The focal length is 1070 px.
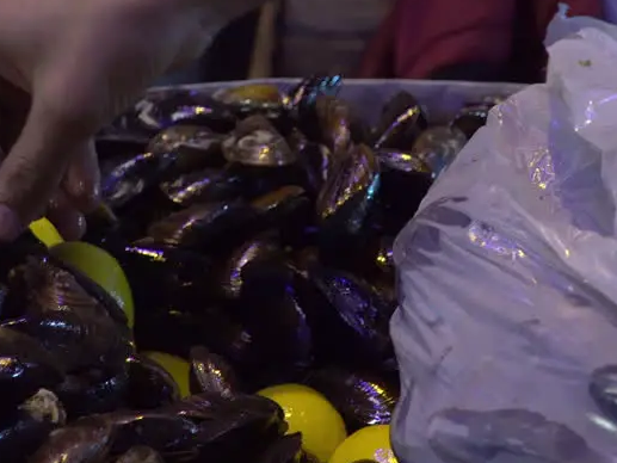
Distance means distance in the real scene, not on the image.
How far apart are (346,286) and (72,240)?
282 mm

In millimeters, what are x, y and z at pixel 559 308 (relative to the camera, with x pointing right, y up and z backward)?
(142, -44, -600)

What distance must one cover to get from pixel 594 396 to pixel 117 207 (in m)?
0.65

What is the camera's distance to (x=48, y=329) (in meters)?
0.79

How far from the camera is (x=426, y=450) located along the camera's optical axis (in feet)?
2.06

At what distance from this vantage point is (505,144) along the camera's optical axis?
766 mm

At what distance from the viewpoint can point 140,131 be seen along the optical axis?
1.20 meters

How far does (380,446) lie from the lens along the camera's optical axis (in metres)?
0.83

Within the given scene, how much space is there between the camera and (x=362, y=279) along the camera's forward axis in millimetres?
977

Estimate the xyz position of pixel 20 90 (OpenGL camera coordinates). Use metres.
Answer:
(-0.28, 0.14, -1.05)

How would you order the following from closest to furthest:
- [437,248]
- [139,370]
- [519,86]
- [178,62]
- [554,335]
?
1. [554,335]
2. [437,248]
3. [139,370]
4. [178,62]
5. [519,86]

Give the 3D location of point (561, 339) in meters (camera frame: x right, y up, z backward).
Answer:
(0.14, -0.06, -0.58)

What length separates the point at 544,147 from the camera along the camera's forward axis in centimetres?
74

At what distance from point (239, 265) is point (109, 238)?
0.56 ft

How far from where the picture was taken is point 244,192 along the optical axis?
1067 millimetres

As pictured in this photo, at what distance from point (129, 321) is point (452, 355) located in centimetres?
42

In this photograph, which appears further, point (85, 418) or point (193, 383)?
point (193, 383)

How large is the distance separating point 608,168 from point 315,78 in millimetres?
725

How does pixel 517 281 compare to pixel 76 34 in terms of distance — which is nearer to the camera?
pixel 517 281

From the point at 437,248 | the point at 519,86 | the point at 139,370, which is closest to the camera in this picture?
the point at 437,248

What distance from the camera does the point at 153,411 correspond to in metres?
0.76

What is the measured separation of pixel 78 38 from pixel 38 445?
1.13 feet
